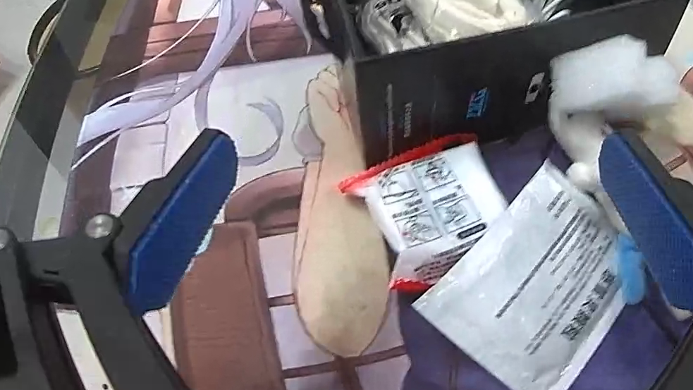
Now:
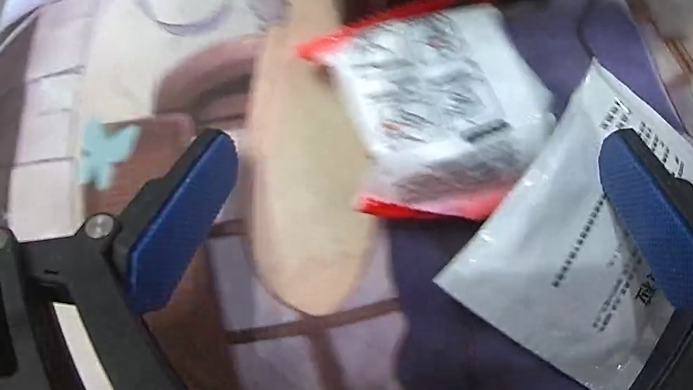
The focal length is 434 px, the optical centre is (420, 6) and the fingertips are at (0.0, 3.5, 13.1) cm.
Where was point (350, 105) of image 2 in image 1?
[381, 223]
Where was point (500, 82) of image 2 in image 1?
[480, 198]
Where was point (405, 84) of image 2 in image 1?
[415, 205]
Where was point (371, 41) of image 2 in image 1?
[390, 179]
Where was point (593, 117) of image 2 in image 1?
[540, 201]
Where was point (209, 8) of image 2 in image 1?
[261, 144]
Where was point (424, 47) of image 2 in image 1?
[426, 180]
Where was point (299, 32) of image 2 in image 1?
[332, 166]
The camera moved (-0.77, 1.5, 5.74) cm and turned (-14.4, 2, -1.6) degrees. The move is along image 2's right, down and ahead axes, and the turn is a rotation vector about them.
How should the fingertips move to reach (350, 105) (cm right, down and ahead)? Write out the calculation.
Same point in image 1: (381, 223)
Lens distortion: too large to triangulate
Estimated depth ≈ 10.8 cm
Right of the camera = (x - centre x) · depth / focal length = (350 - 420) · 10.8 / 434 = -1.7 cm
Down from the camera = (y - centre y) · depth / focal length = (105 - 6) · 10.8 / 434 = 2.5 cm
From the fingertips = (right, down, depth) - fingertips = (-1.7, 2.5, 10.8) - (0.0, 3.5, 13.1) = (-1.7, -1.0, -2.3) cm
Between the fingers? maybe
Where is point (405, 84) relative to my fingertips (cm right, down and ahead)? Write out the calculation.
Same point in image 1: (415, 205)
Lens distortion: too large to triangulate
Estimated depth ≈ 11.1 cm
Right of the camera = (x - centre x) · depth / focal length = (405 - 420) · 11.1 / 434 = -0.4 cm
Down from the camera = (y - centre y) · depth / focal length = (84 - 6) · 11.1 / 434 = 2.0 cm
From the fingertips = (right, down, depth) - fingertips = (-0.4, 2.0, 11.1) - (0.0, 3.5, 13.1) = (-0.4, -1.5, -2.0) cm
Between the fingers? no
